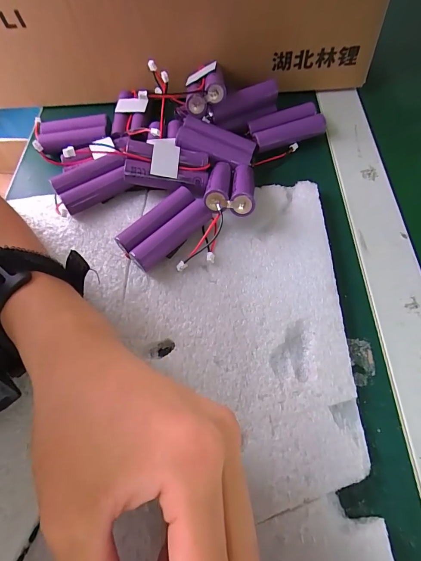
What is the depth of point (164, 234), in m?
0.234
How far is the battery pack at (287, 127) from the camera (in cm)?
30.7
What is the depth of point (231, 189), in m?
0.250
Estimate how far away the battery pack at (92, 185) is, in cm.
27.4
